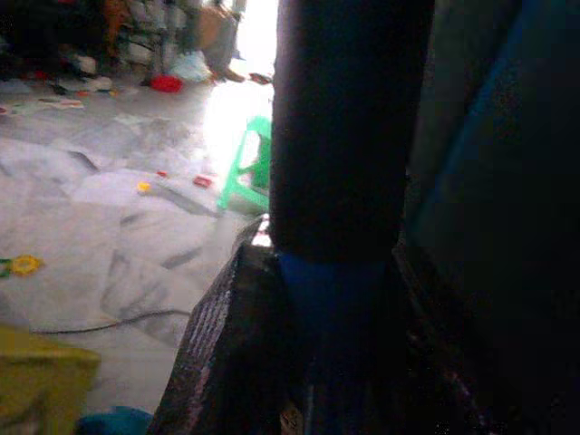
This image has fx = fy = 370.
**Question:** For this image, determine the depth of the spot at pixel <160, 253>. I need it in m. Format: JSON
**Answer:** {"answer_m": 1.185}

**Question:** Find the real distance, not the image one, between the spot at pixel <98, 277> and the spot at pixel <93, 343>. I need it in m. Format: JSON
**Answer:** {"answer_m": 0.222}

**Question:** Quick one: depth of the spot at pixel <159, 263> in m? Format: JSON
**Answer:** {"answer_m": 1.149}

